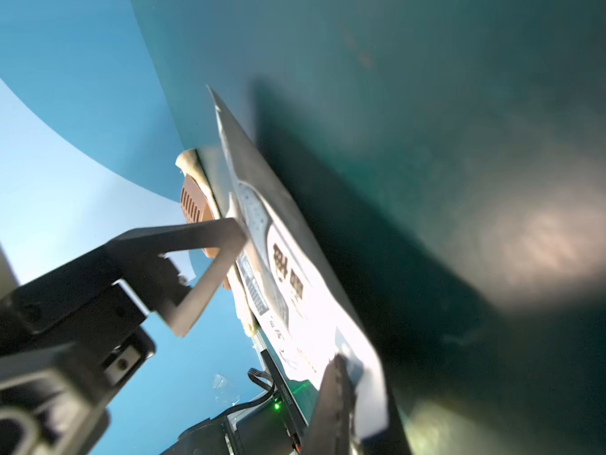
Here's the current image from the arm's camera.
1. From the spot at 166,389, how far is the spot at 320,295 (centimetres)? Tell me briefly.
Straight line: 74.5cm.
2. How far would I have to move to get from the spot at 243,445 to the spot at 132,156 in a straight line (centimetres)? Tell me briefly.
Roughly 45.6cm.
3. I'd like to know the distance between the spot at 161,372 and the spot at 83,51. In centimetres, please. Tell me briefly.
Around 56.9cm.
